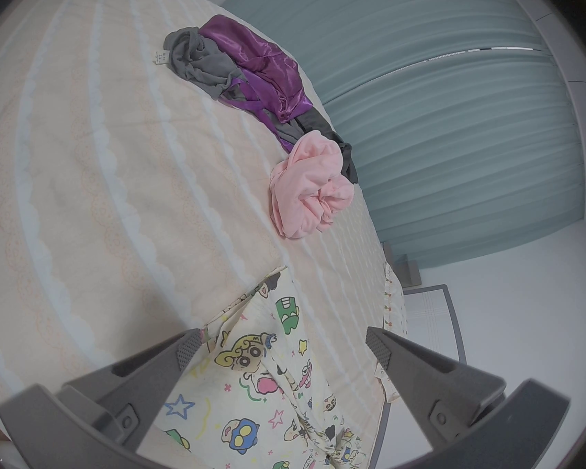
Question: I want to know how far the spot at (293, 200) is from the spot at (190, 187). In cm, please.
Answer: 12.8

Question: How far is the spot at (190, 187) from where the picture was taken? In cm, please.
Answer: 17.0

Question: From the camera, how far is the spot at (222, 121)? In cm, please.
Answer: 23.3

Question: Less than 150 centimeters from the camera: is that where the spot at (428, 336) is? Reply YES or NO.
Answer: YES

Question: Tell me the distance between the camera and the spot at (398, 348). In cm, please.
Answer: 6.3

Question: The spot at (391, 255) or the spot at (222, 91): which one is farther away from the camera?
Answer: spot at (391, 255)

